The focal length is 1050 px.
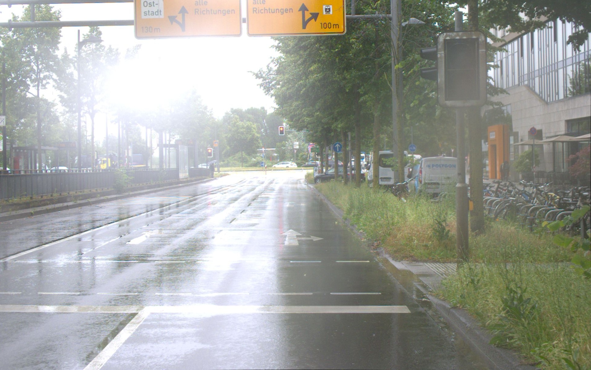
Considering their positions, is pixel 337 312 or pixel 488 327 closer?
pixel 488 327

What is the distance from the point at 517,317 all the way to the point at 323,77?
31.2 meters

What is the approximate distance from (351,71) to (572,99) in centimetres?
2682

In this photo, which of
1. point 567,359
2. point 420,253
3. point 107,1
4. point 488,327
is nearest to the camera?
point 567,359

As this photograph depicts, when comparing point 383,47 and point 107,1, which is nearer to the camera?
point 107,1

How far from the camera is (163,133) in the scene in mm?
72243

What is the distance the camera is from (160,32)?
3181 cm

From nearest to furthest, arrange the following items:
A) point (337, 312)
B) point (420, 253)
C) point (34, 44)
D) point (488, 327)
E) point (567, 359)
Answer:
point (567, 359) < point (488, 327) < point (337, 312) < point (420, 253) < point (34, 44)

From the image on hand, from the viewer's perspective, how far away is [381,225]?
20920 mm

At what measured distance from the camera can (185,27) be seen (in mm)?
31835

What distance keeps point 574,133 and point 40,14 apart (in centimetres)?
3058

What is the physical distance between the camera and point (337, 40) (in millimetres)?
38521

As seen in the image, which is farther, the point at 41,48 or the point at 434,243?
the point at 41,48

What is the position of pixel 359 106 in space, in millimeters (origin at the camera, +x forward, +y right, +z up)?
(48300, 3023, 3405)

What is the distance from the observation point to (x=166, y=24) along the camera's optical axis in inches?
1252

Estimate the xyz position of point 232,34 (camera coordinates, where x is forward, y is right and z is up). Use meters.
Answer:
(31.91, -1.85, 4.40)

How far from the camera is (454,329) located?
9566 millimetres

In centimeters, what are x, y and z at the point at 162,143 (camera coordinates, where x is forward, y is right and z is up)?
(7224, -895, 256)

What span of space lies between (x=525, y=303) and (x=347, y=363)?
24514 mm

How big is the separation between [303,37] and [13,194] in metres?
12.8

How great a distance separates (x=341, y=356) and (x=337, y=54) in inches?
466

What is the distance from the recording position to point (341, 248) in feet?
205

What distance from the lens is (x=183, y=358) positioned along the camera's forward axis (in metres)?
32.2
